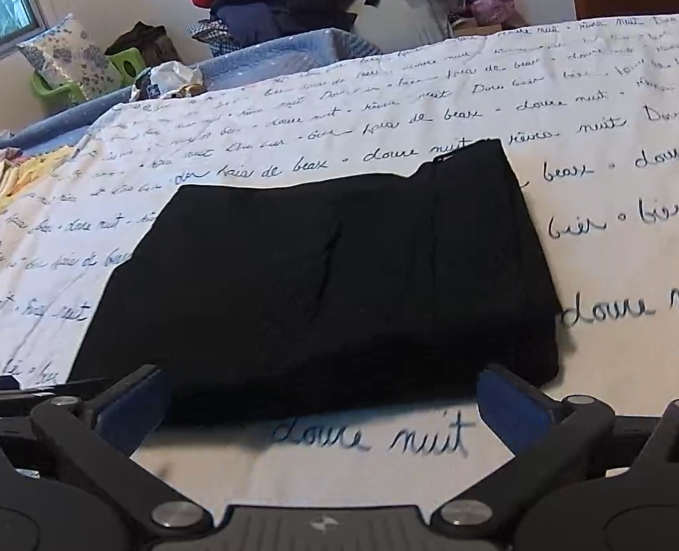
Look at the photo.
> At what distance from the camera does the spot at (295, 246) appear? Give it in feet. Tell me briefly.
Maybe 1.0 ft.
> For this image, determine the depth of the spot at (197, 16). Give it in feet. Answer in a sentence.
It's roughly 8.0 ft from the lens.
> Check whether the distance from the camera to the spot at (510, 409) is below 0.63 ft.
yep
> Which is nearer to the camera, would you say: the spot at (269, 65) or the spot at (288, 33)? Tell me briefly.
The spot at (269, 65), by the look of it.
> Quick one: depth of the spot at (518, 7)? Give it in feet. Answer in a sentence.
I'd estimate 6.8 ft.
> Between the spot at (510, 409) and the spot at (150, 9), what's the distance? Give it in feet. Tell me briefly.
Approximately 10.0 ft.
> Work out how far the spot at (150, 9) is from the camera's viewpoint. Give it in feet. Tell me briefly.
Somewhere near 8.0 ft.
